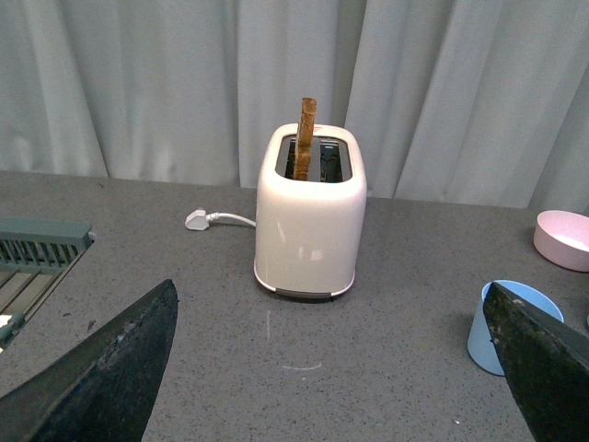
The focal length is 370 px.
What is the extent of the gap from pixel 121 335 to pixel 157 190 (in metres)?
0.689

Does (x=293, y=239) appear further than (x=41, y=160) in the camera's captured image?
No

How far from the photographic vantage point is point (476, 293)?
20.18 inches

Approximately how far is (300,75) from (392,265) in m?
0.344

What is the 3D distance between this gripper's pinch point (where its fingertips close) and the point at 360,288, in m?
0.421

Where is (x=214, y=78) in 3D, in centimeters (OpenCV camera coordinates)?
(-13.6, -25.3, 62.8)

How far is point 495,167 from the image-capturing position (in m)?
0.673

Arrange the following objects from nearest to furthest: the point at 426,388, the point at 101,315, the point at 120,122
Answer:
the point at 426,388
the point at 101,315
the point at 120,122

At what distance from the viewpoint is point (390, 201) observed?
72.3 centimetres

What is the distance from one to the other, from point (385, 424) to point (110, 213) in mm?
544

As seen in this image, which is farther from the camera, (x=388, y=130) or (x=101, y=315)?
(x=388, y=130)

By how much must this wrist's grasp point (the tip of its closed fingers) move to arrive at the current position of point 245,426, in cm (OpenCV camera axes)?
(-5.6, 17.0, 24.2)

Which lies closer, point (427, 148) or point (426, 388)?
point (426, 388)

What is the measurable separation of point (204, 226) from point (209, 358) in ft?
0.823

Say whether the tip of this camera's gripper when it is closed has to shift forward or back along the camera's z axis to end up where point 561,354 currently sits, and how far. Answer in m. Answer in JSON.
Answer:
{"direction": "back", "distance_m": 0.029}

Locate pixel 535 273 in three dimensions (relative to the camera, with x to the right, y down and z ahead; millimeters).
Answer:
(368, 73, 556)

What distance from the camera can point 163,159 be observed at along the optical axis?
0.727 meters

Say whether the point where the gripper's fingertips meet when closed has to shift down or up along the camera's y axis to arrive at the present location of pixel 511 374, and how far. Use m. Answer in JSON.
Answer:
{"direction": "down", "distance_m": 0.017}

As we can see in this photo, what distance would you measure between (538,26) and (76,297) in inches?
29.85

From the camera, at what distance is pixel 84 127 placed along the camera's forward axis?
682 mm

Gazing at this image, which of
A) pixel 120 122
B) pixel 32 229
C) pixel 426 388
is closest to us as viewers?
pixel 426 388

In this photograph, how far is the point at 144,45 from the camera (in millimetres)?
610

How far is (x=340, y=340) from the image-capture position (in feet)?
1.421

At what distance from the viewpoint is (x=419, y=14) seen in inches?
21.66

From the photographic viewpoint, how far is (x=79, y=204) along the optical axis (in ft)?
2.165

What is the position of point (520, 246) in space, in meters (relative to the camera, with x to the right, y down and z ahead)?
(0.384, 0.034, 0.618)

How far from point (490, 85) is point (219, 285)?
53.5cm
